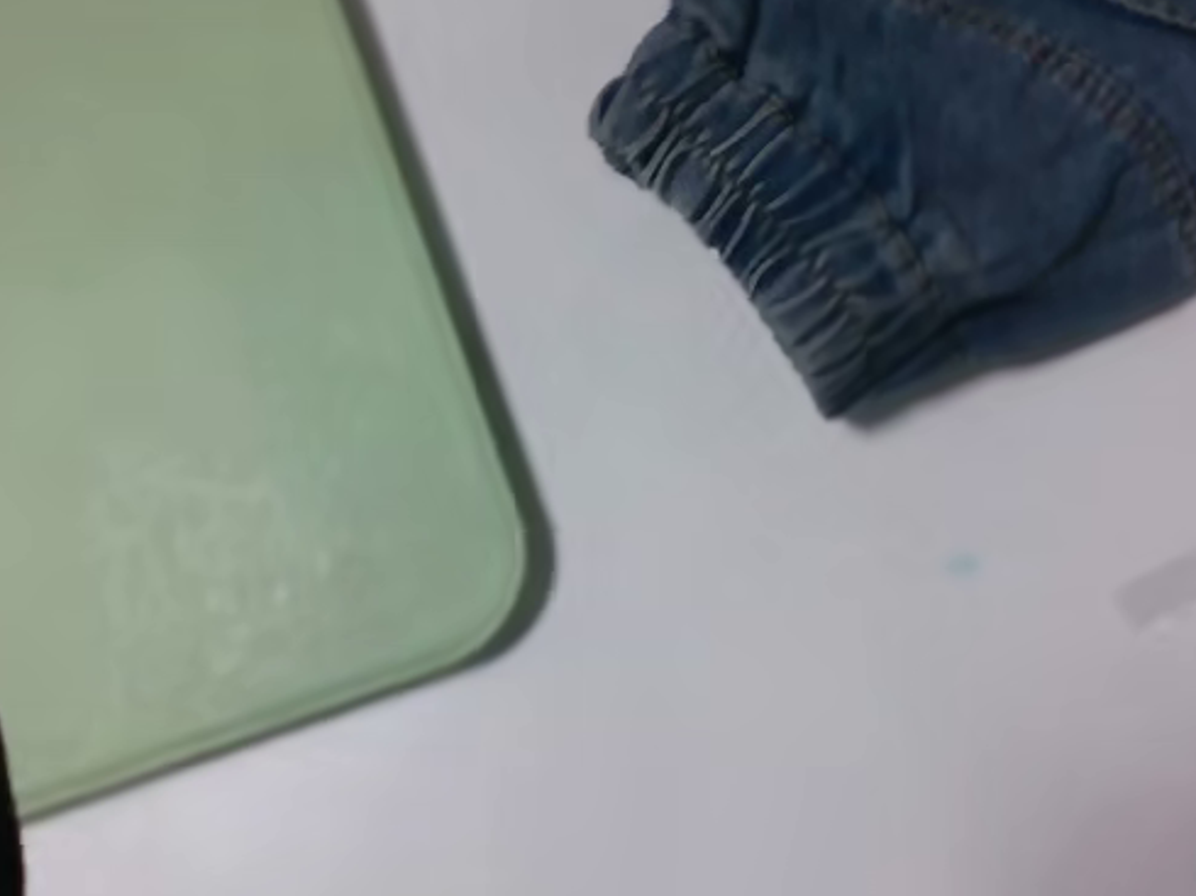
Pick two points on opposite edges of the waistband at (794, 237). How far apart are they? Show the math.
Physical size ≈ 11.1 cm
Opposite edges: (637, 55), (909, 371)
Size in the image = sqrt((909 - 637)^2 + (371 - 55)^2) = 417 px
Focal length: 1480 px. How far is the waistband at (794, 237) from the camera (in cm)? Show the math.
Distance from the camera = focal length * physical size / size in the image = 1480 * 11.1 / 417 = 39.4 cm
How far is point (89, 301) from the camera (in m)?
0.466
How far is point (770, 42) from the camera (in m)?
0.392
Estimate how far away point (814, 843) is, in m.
0.410
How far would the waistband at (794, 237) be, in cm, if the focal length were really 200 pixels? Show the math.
Distance from the camera = focal length * physical size / size in the image = 200 * 11.1 / 417 = 5.3 cm
